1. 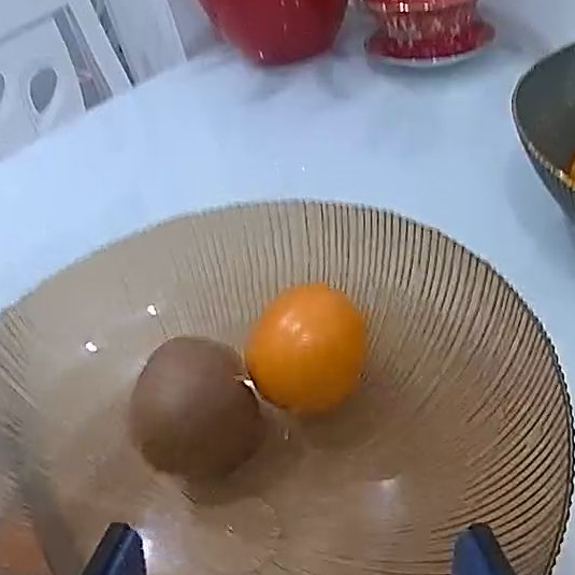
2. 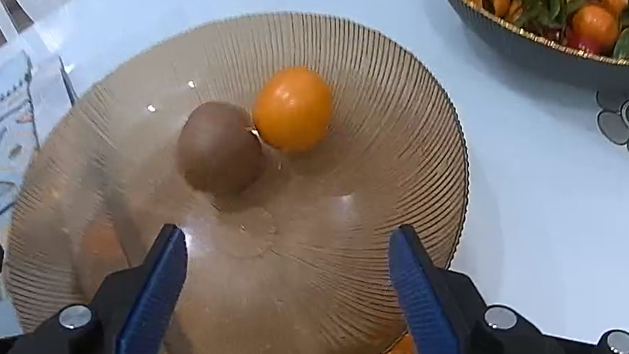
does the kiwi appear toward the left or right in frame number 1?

Left

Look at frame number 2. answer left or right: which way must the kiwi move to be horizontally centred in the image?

Right

